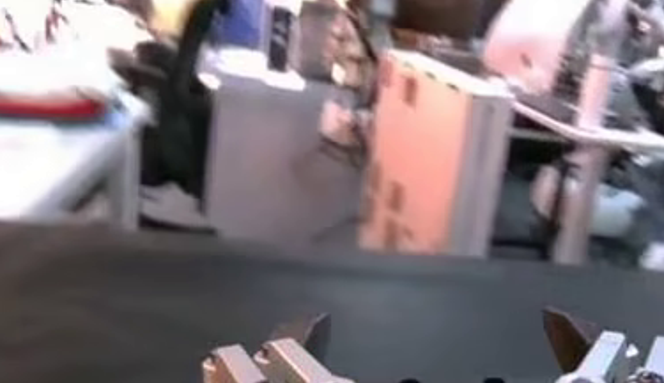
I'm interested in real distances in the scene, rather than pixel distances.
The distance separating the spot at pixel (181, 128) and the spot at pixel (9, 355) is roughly 1.51 meters.
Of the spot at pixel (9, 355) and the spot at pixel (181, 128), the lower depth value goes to the spot at pixel (9, 355).
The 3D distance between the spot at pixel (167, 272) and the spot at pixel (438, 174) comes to 0.91 meters.
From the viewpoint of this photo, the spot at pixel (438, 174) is 1.36 meters away.
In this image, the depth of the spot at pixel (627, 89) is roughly 2.63 meters.
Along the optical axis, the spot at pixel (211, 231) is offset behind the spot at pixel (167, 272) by 1.80 meters.
